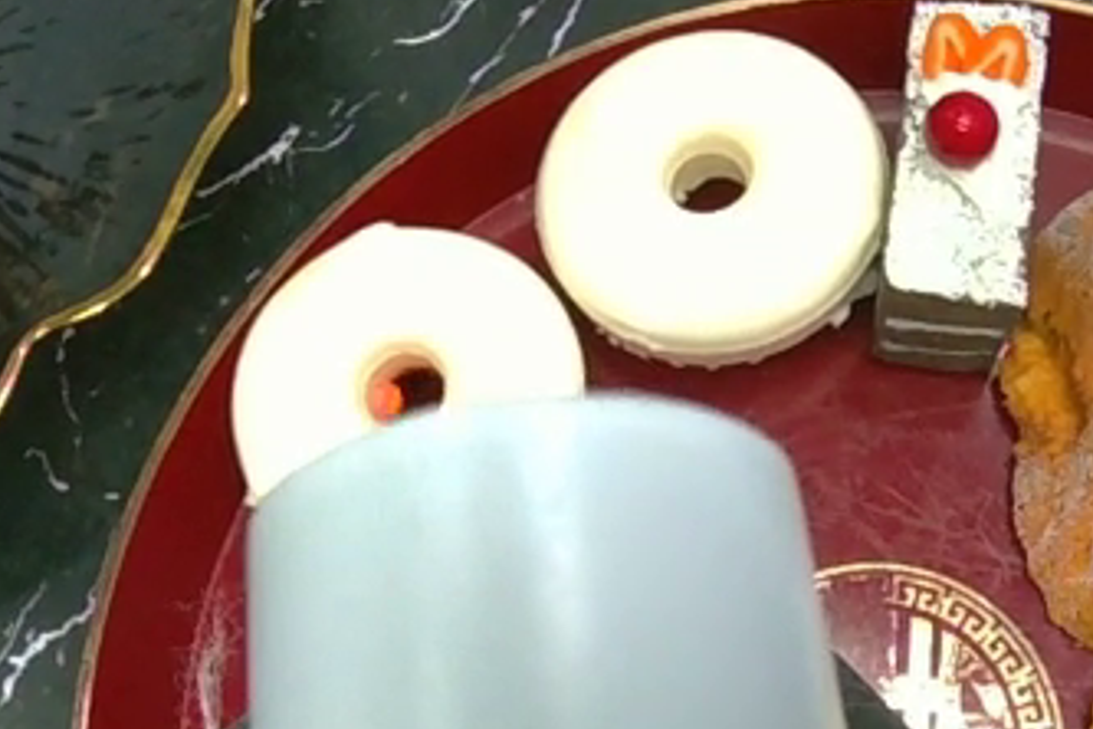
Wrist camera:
(1) After a left-right mirror of this image, would the white donut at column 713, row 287 sit in the left or right half?
A: left
B: right
Solution: A
(2) Trimming one side off the image so that the white donut is cut out, which side goes, the right or left?
A: left
B: right
Solution: B
